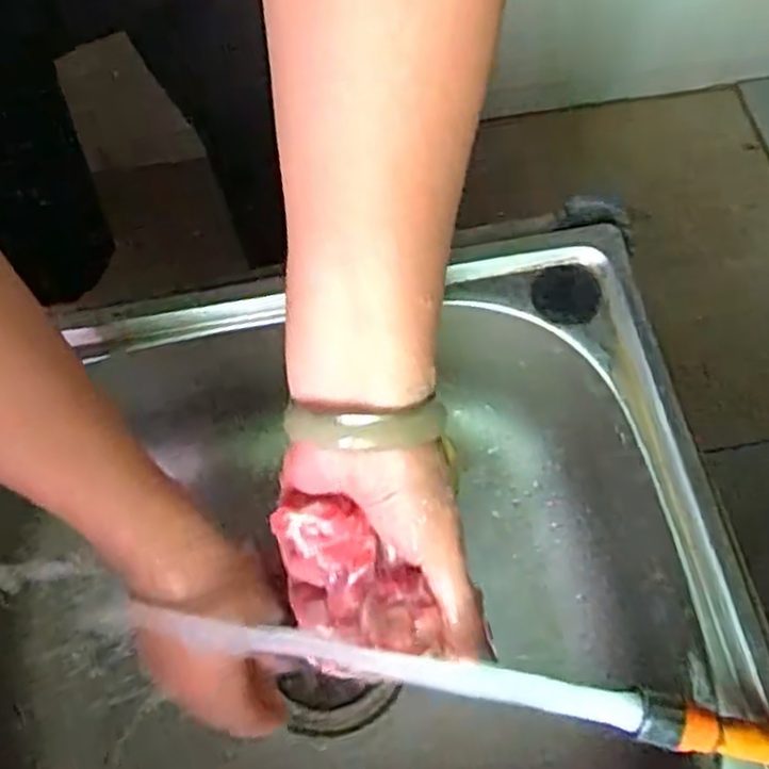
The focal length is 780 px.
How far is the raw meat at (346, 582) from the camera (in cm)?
35.3
